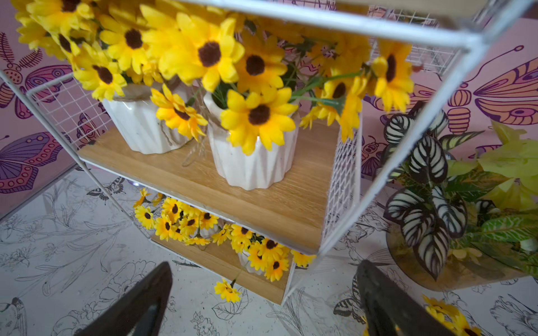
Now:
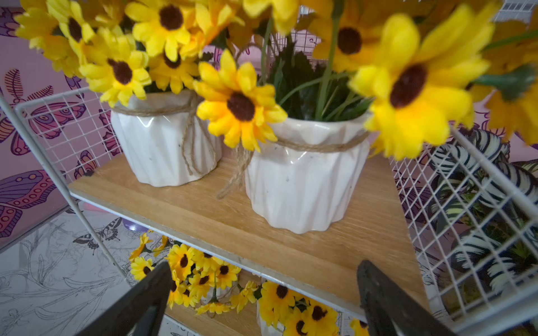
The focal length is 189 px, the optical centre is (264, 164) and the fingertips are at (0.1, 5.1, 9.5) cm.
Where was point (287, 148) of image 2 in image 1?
[228, 133]
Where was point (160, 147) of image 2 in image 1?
[144, 125]
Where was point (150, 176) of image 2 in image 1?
[139, 146]
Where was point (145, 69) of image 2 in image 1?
[121, 74]
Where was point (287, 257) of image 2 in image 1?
[236, 205]
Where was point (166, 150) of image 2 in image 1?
[148, 127]
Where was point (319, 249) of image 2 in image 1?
[260, 201]
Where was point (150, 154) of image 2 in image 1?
[137, 130]
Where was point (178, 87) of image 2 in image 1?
[149, 81]
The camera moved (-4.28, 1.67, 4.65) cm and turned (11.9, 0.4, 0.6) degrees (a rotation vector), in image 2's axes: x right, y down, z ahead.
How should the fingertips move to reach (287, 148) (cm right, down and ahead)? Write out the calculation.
In image 1: (228, 133)
Lens distortion: small
Corrected for the turn = (228, 133) rotated by (-11.9, -0.4, -0.6) degrees = (227, 173)
Shift in x = 227 − 287 = -60 px
Pixels from centre = 227 − 264 = -37 px
Depth = (focal length × move right − pixels from centre × move ahead) ÷ shift = (189 × (-4.28) − (-37) × 4.65) ÷ (-60) = (-808.92 − (-172.05)) ÷ (-60) = -636.87 ÷ (-60) = 10.6 cm
Right of the camera = (x − centre x) × depth ÷ focal length = (287 − 264) × 10.6 ÷ 189 = 1.3 cm
Down from the camera = (y − centre y) × depth ÷ focal length = (148 − 164) × 10.6 ÷ 189 = -0.9 cm
Offset = (right, down, depth) − fingertips = (1.3, -0.9, 10.6) − (0.1, 5.1, 9.5) = (1.2, -6.0, 1.1) cm
Is that point where the fingertips would close? no
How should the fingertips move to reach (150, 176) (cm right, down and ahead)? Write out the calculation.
In image 1: (139, 146)
Lens distortion: small
Corrected for the turn = (139, 146) rotated by (-11.9, -0.4, -0.6) degrees = (137, 187)
Shift in x = 137 − 150 = -13 px
Pixels from centre = 137 − 264 = -127 px
Depth = (focal length × move right − pixels from centre × move ahead) ÷ shift = (189 × (-4.28) − (-127) × 4.65) ÷ (-13) = (-808.92 − (-590.55)) ÷ (-13) = -218.37 ÷ (-13) = 16.8 cm
Right of the camera = (x − centre x) × depth ÷ focal length = (150 − 264) × 16.8 ÷ 189 = -10.1 cm
Down from the camera = (y − centre y) × depth ÷ focal length = (176 − 164) × 16.8 ÷ 189 = 1.1 cm
Offset = (right, down, depth) − fingertips = (-10.1, 1.1, 16.8) − (0.1, 5.1, 9.5) = (-10.2, -4.0, 7.3) cm
Is that point where the fingertips would close? no
